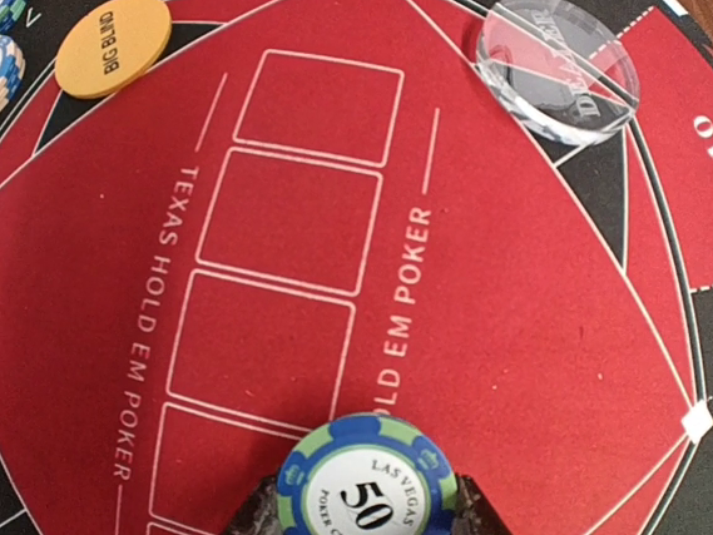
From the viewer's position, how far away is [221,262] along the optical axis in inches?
4.35

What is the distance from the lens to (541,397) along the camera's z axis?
4.15 inches

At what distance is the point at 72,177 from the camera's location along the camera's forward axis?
0.115 m

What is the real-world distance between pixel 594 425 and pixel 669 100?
127 millimetres

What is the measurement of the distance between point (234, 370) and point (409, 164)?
74mm

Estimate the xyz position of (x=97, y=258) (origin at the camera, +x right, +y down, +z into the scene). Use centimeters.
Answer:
(-7.7, -0.3, 11.0)

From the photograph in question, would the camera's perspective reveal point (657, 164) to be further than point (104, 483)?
Yes

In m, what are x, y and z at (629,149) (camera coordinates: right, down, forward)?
(0.094, -0.041, 0.121)

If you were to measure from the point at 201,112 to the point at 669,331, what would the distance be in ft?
0.540

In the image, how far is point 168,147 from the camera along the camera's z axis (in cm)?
11.7

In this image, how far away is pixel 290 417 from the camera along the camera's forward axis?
0.103 m

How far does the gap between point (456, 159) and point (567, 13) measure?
0.078 meters

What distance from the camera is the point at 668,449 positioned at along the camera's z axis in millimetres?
102

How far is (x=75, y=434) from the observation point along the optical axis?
100 mm

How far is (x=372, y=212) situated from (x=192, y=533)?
0.340 feet

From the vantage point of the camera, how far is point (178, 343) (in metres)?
0.106

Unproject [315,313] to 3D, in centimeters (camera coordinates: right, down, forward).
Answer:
(-1.1, 1.2, 10.9)

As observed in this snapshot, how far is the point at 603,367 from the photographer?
107 mm

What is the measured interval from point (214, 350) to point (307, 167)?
0.185 feet

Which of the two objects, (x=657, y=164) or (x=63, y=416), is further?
(x=657, y=164)
